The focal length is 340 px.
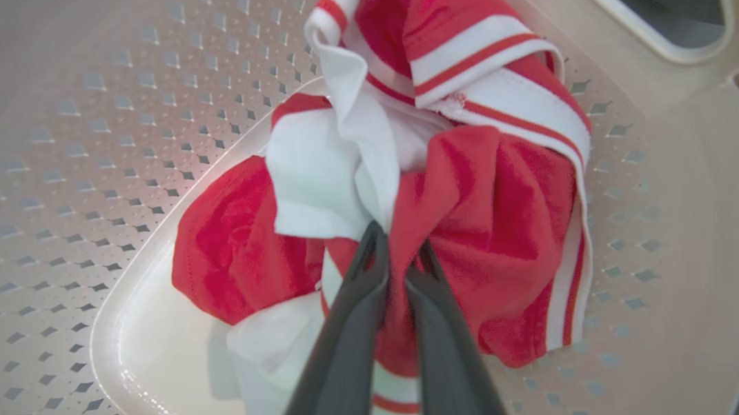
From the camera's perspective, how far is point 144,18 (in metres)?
0.108

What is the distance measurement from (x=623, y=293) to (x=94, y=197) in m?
0.229

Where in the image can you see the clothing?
(496, 209)

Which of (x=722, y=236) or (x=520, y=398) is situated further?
(x=520, y=398)

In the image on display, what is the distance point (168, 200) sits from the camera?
0.173m

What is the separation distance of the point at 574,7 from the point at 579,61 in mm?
21

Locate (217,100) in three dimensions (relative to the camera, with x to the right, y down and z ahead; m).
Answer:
(-0.069, -0.049, 0.156)

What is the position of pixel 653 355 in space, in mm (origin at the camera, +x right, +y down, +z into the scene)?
(111, 58, 123)

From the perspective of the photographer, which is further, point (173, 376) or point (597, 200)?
point (173, 376)

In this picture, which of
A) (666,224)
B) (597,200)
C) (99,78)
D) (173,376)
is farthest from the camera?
(173,376)

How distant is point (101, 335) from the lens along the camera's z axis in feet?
0.579

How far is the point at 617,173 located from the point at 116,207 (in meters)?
0.222

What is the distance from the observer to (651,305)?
13.3cm

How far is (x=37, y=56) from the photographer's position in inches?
3.57

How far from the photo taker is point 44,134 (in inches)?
4.14

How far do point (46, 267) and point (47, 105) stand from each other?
0.229 ft

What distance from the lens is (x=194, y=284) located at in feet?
0.524

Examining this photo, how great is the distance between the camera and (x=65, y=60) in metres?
0.097
